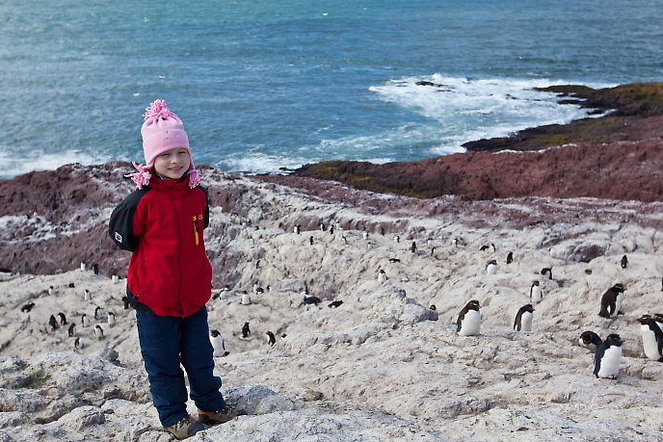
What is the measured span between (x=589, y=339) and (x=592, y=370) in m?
1.42

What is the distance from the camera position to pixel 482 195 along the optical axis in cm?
2735

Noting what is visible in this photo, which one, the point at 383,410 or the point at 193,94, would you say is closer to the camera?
the point at 383,410

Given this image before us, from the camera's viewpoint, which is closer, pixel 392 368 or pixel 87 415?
pixel 87 415

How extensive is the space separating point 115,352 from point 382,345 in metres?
4.26

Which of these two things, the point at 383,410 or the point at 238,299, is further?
the point at 238,299

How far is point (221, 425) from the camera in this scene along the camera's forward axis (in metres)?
5.26

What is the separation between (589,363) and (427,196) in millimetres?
20569

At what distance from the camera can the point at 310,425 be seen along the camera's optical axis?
510cm

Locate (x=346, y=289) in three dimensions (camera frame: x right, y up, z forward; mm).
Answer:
(476, -2158, 18387)

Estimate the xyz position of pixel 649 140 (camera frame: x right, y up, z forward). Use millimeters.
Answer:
(15455, 3929, 27856)

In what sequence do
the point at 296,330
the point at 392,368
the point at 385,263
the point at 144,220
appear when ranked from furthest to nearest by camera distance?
the point at 385,263
the point at 296,330
the point at 392,368
the point at 144,220

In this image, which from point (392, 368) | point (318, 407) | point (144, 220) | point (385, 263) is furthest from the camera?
point (385, 263)

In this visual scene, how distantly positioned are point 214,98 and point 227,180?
31521 millimetres

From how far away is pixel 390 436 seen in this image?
4853mm

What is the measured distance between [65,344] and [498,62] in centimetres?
6805

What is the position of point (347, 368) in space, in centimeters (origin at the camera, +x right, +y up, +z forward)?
(22, -200, 791)

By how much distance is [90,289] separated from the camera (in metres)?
19.5

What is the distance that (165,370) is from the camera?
5.14 meters

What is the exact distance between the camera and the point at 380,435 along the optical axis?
16.0ft

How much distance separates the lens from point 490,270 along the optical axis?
16.3 m

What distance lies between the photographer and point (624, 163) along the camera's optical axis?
2615 centimetres

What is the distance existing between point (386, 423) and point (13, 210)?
27.7 meters
